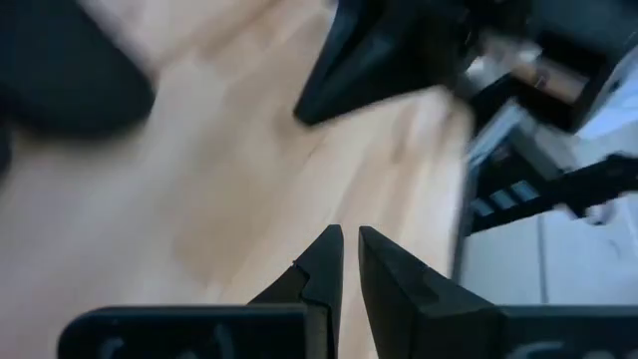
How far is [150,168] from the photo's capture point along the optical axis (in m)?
0.211

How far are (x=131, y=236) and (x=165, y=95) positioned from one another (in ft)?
0.356

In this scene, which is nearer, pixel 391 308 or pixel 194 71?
pixel 391 308

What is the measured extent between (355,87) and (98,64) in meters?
0.164

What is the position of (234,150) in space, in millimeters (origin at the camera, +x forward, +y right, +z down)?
(248, -67, -25)

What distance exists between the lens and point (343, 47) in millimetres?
177

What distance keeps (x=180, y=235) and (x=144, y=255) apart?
0.075ft

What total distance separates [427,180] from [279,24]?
238 millimetres

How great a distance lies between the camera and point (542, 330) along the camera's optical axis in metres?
0.035

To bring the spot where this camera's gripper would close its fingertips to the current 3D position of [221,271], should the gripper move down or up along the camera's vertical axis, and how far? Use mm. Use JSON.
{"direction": "down", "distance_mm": 38}

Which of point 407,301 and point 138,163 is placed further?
point 138,163

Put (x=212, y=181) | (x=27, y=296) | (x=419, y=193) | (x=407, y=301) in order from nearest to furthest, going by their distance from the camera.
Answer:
(x=407, y=301)
(x=27, y=296)
(x=212, y=181)
(x=419, y=193)

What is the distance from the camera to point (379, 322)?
79mm

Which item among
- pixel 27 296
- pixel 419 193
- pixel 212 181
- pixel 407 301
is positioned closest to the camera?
pixel 407 301

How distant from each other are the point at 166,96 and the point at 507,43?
0.725ft

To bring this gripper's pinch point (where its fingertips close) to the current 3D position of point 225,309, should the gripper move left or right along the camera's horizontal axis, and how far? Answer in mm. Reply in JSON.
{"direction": "left", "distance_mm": 20}

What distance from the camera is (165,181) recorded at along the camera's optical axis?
0.695ft

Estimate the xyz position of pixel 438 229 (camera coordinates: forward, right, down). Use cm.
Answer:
(34.3, 12.4, 5.1)

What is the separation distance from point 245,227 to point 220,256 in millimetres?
28

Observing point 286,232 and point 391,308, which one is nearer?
point 391,308

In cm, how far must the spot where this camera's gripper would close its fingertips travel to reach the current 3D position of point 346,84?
9.4

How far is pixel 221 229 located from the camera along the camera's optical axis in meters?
0.216

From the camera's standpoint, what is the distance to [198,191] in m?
0.219

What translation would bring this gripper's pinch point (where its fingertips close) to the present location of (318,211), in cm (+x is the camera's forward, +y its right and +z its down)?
(15.9, -1.3, 0.6)

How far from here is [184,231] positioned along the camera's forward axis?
0.662 ft

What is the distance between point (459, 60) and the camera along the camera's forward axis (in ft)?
0.537

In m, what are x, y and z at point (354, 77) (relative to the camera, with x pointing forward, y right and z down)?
(0.168, 0.017, -0.055)
